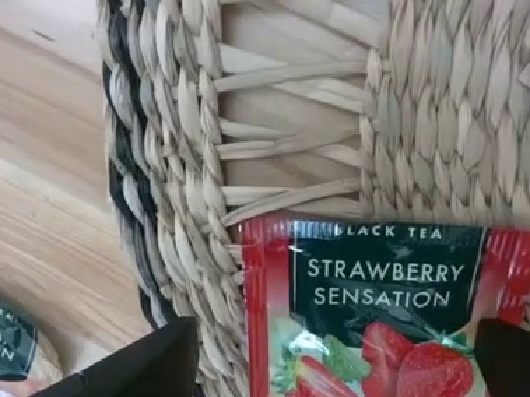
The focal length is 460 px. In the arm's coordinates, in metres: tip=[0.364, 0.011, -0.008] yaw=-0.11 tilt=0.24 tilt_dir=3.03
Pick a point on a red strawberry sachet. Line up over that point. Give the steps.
Red strawberry sachet: pixel (386, 355)
Where the gripper would land: (341, 331)
Gap right in the picture ≈ 0.011 m
Gap up in the picture ≈ -0.003 m
Picture right, in the arm's axes = (cos(yaw), sin(yaw)) = (cos(-0.11), sin(-0.11)) = (0.994, -0.110)
Picture up, in the arm's axes = (-sin(yaw), cos(yaw)) = (0.110, 0.994)
Move = gap right × picture right + gap up × picture up = 0.011 × (0.994, -0.110) + (-0.003) × (0.110, 0.994) = (0.011, -0.004) m
Target = tip + move = (0.364, 0.011) + (0.011, -0.004) = (0.375, 0.007) m
Length of the move = √(0.011² + (-0.004)²) = 0.012 m
Lined up already (within 0.02 m)? 0.012 < 0.02, so yes
